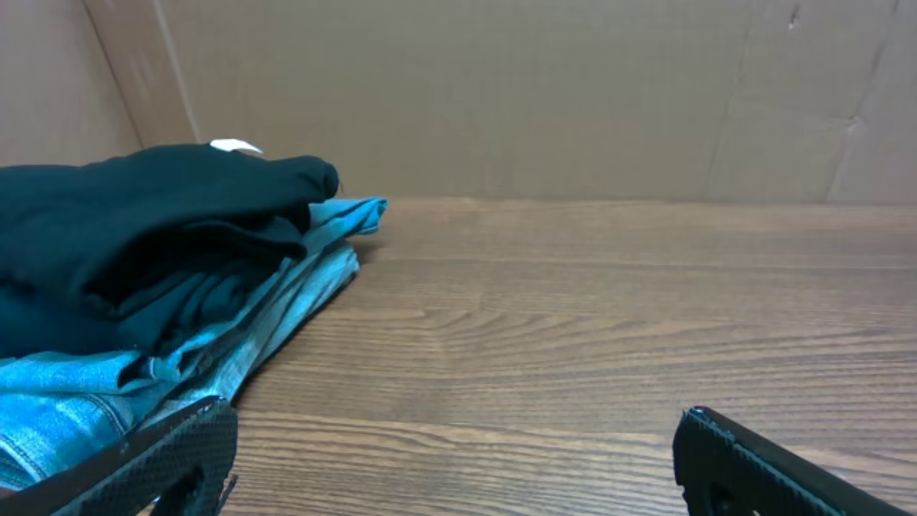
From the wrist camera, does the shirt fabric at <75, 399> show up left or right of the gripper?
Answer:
left
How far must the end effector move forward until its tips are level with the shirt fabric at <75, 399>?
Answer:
around 10.3 centimeters
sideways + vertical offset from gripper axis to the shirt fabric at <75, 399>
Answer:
left: 19.0 centimeters / down: 9.1 centimeters
